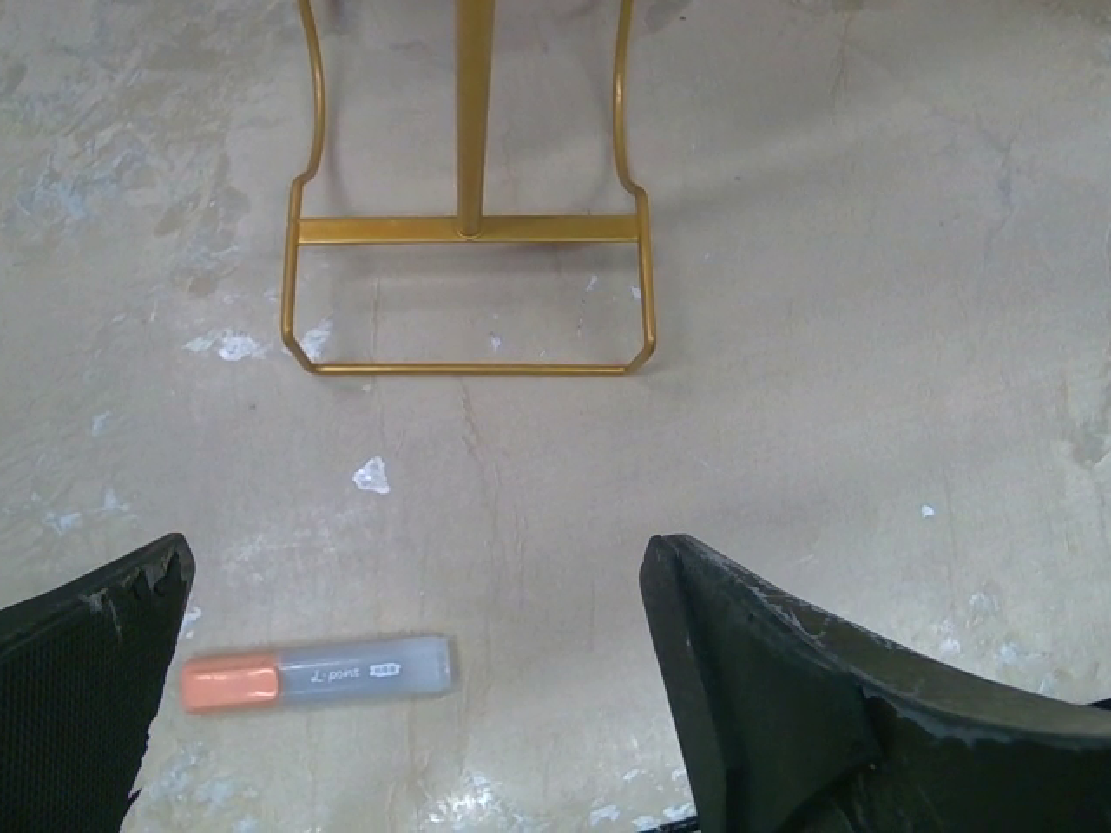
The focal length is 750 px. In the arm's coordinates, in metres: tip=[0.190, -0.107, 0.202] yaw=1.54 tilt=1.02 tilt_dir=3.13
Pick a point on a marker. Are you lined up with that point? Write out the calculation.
Marker: at (396, 667)
Going straight down, the gripper lands at: (470, 558)
Error right in the image ≈ -0.032 m
Error up in the image ≈ -0.046 m
Image right, in the arm's axes = (cos(yaw), sin(yaw)) = (cos(1.54), sin(1.54)) = (0.031, 1.000)
Image up, in the arm's axes = (-sin(yaw), cos(yaw)) = (-1.000, 0.031)
Move = error right × image right + error up × image up = -0.032 × (0.031, 1.000) + (-0.046) × (-1.000, 0.031) = (0.045, -0.033) m
New position = tip + move = (0.190, -0.107) + (0.045, -0.033) = (0.235, -0.140) m
Distance to move = √(0.045² + (-0.033)²) = 0.056 m
Lined up (within 0.02 m)? 0.056 ≥ 0.02, so no
